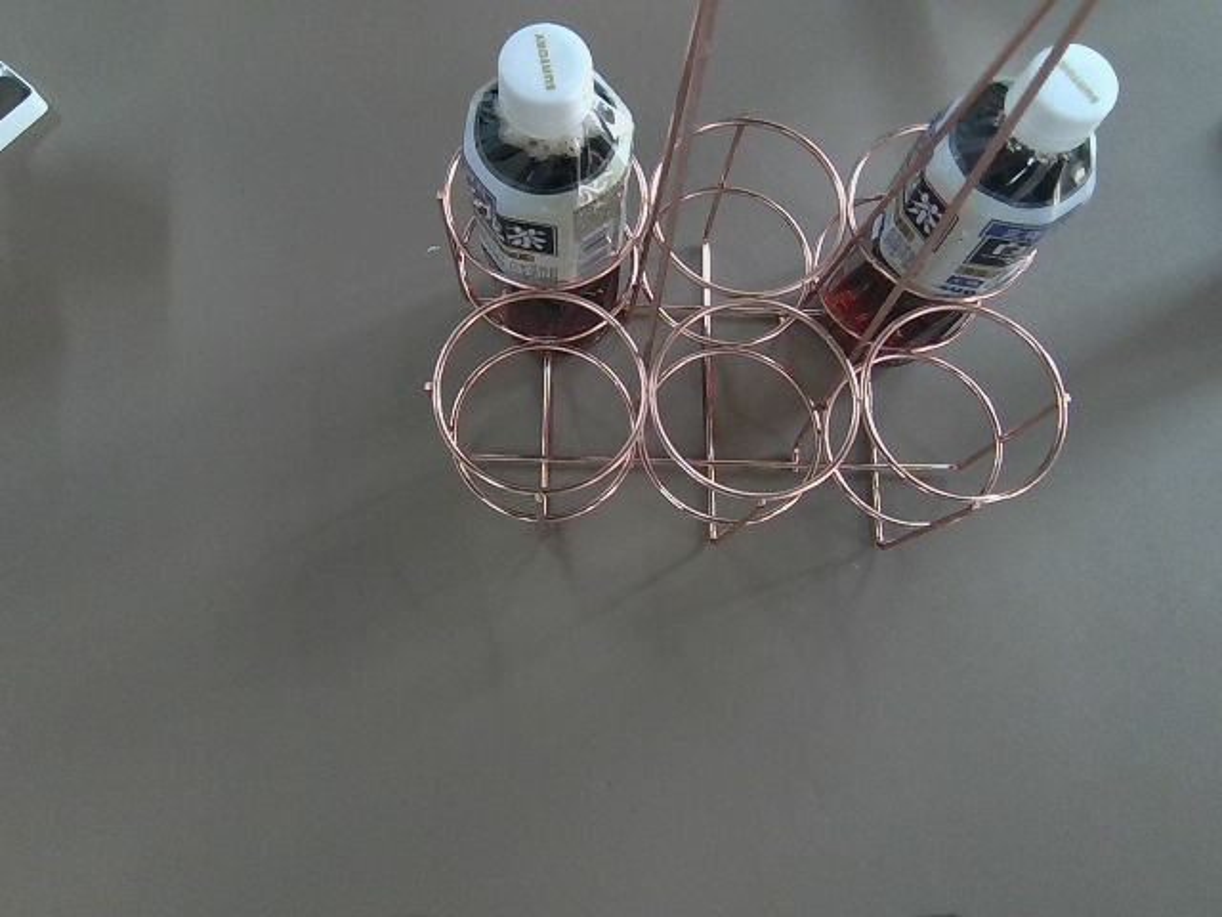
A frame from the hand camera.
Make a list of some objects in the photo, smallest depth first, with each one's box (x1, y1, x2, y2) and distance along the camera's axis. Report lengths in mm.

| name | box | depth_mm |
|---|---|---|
| copper wire bottle rack | [426, 0, 1098, 548] | 485 |
| white rectangular object | [0, 61, 48, 151] | 496 |

